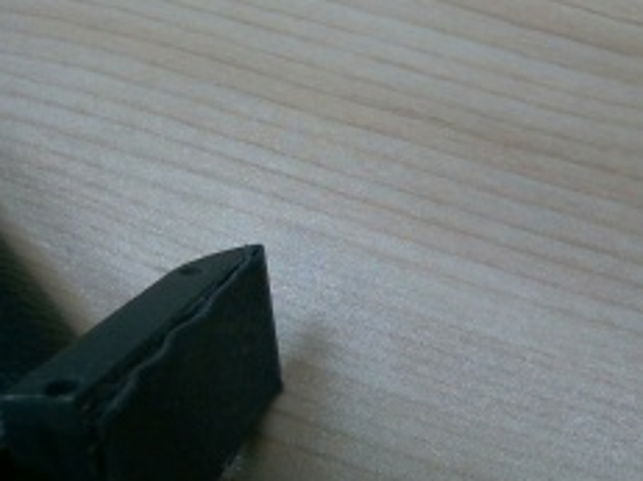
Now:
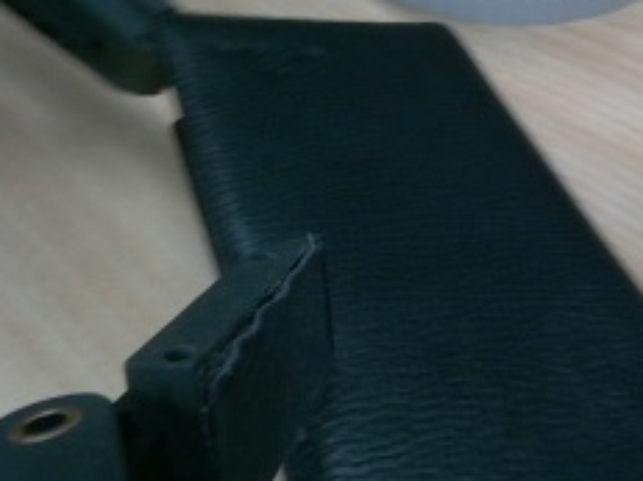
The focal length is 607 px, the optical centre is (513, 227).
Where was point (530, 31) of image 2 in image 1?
out of view
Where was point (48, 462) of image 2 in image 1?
on the gripper
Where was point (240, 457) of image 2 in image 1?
on the gripper
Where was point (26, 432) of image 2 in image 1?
on the gripper
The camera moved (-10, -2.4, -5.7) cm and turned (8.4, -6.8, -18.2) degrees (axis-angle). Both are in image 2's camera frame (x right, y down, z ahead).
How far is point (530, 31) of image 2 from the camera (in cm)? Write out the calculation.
Match in image 1: out of view, so can't triangulate
Estimated depth ≈ 23.6 cm
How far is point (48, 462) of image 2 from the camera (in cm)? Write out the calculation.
Match in image 1: it moves with the camera, so can't triangulate
Estimated depth ≈ 5.2 cm
